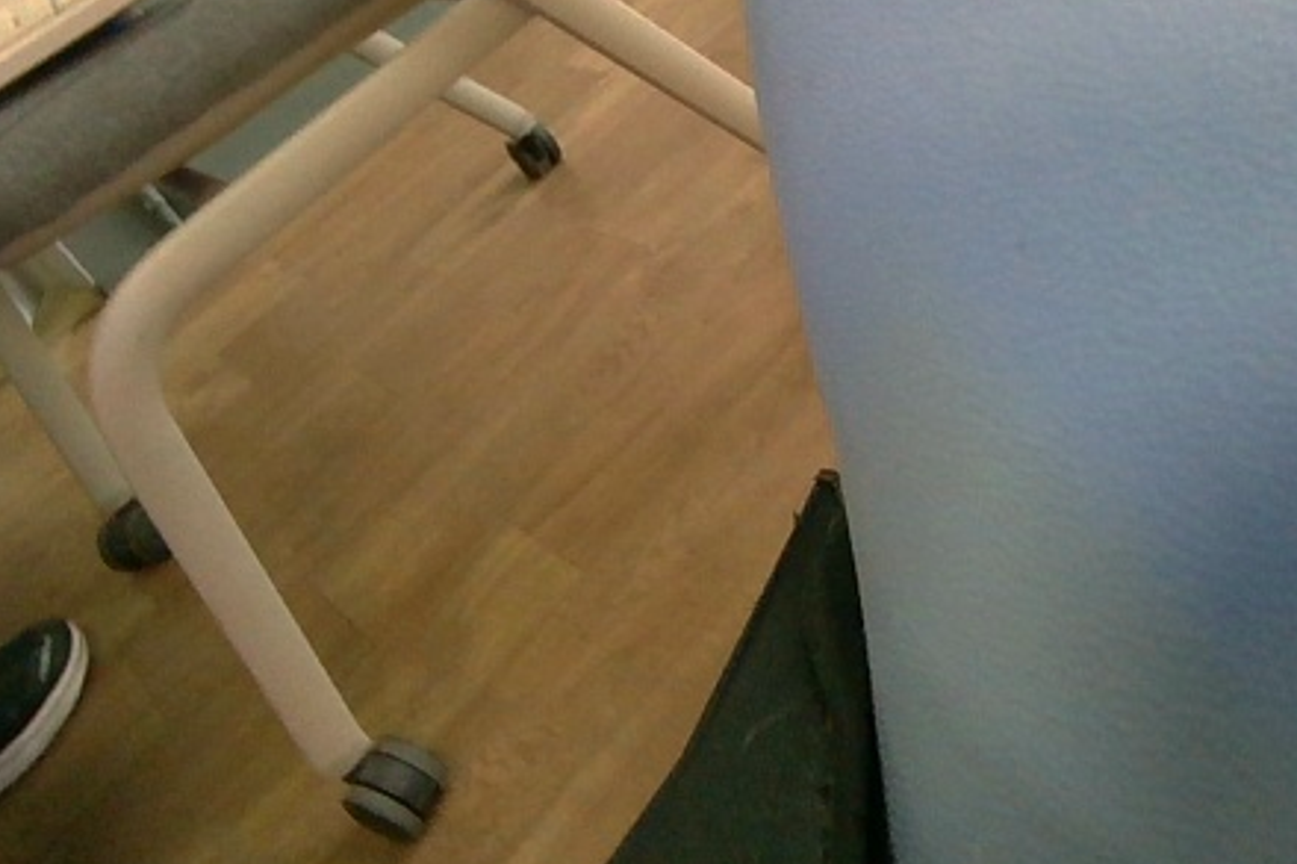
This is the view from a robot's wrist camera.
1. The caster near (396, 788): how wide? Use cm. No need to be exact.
Approximately 5 cm.
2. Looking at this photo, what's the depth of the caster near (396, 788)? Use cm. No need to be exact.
Approximately 70 cm.
